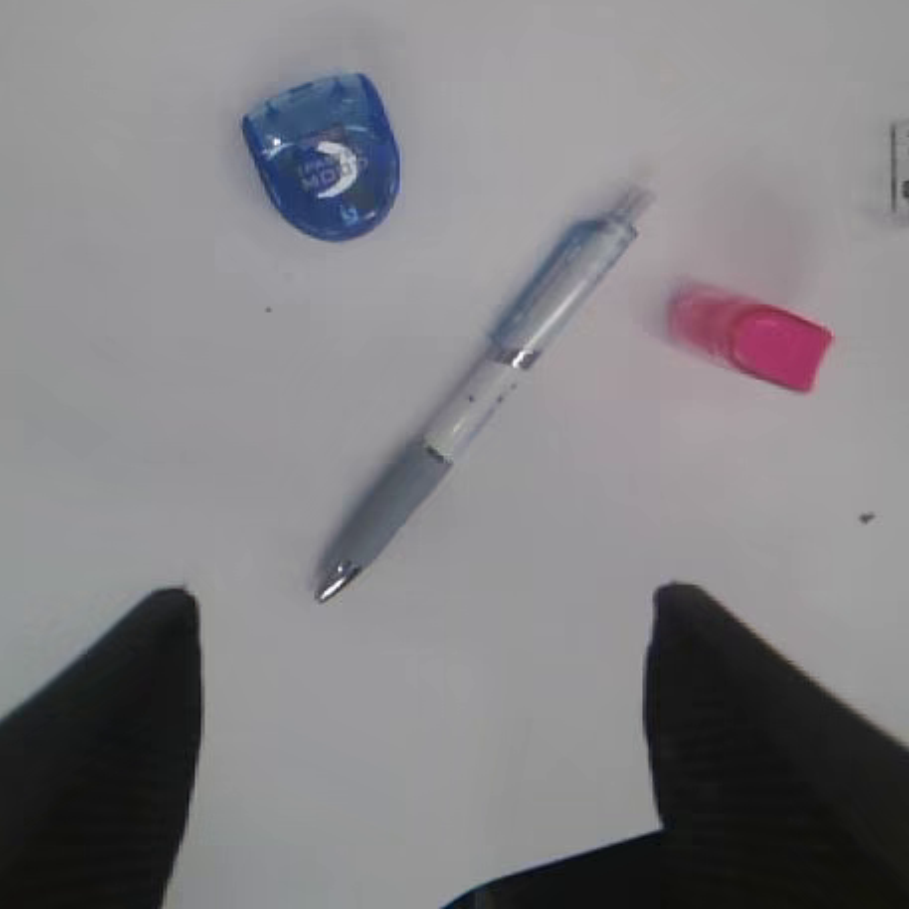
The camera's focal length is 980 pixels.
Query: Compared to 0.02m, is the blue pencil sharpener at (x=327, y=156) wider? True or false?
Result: true
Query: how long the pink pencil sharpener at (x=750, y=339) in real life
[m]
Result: 0.046m
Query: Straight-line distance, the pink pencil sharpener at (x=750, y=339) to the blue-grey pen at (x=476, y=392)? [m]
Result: 0.074m
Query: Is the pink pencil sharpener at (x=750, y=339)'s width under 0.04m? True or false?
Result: true
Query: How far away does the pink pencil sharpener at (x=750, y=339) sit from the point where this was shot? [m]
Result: 0.256m
